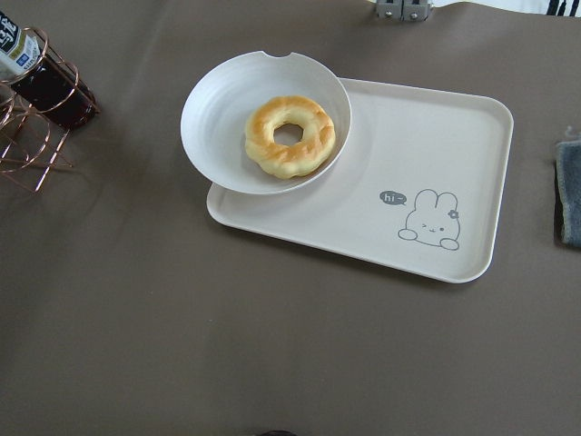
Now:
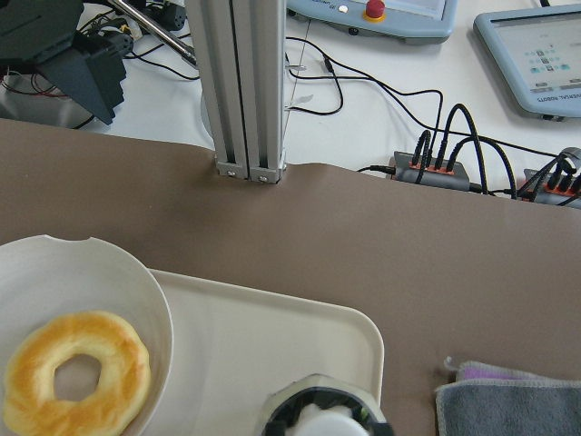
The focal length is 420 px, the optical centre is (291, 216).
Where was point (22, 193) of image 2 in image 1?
[236, 39]
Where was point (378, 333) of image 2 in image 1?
[509, 113]
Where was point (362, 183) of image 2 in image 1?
[498, 16]
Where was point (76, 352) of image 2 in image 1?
[287, 120]
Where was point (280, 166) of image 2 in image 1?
[429, 3]
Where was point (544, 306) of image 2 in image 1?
out of view
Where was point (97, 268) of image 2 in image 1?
[295, 76]
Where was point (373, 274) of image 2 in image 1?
[506, 79]
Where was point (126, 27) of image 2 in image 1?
out of view
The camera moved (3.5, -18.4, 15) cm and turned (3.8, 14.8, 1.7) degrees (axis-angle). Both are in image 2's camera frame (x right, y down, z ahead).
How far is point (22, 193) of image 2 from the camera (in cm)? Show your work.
Match in image 1: (236, 39)
Lens distortion: small
Corrected for the turn = (236, 39) rotated by (-3.8, -14.8, -1.7) degrees = (117, 63)
Disparity in y = 63 - 193 = -130 px
Pixels from centre = 63 - 216 = -153 px
Depth = (focal length * move down - pixels from centre * move ahead) / disparity = (420 * (-18.4) - (-153) * 15) / (-130) = (-7728 - (-2295)) / (-130) = -5433 / (-130) = 41.8 cm
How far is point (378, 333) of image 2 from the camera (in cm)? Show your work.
Match in image 1: (509, 113)
Lens distortion: small
Corrected for the turn = (509, 113) rotated by (-3.8, -14.8, -1.7) degrees = (381, 146)
Disparity in y = 146 - 333 = -187 px
Pixels from centre = 146 - 216 = -70 px
Depth = (focal length * move down - pixels from centre * move ahead) / disparity = (420 * (-18.4) - (-70) * 15) / (-187) = (-7728 - (-1050)) / (-187) = -6678 / (-187) = 35.7 cm
